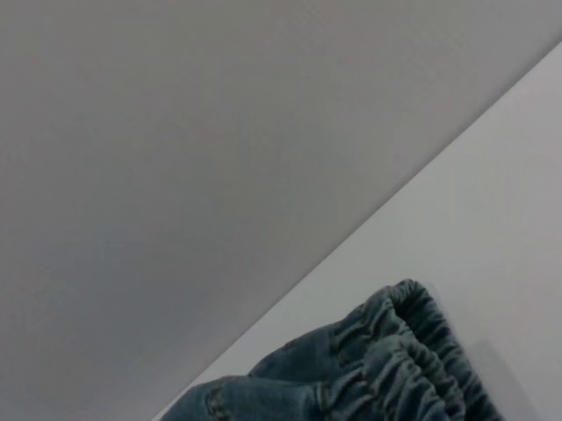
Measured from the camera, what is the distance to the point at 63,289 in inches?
14.05

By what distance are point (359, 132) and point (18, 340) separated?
10.78 inches

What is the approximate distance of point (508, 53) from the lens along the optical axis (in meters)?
0.324

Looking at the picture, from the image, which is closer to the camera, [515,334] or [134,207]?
[515,334]

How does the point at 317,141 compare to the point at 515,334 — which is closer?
the point at 515,334

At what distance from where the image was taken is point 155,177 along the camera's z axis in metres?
0.326

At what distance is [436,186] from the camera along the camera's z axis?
0.325 metres

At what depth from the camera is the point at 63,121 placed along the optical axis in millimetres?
300

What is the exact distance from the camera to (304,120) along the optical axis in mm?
322

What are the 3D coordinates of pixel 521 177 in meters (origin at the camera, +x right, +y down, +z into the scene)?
(0.120, -0.018, 0.275)

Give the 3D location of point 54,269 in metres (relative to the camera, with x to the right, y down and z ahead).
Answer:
(-0.151, 0.037, 0.348)

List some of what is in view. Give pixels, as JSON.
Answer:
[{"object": "puckered waist", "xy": [413, 352]}]

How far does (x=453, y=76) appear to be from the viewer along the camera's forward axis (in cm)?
32.6

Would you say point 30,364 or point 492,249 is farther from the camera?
point 30,364

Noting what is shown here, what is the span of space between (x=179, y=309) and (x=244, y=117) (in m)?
0.150

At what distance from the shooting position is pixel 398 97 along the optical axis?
12.85 inches

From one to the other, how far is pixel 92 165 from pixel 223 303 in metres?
0.133

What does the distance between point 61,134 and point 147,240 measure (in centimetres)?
8.5
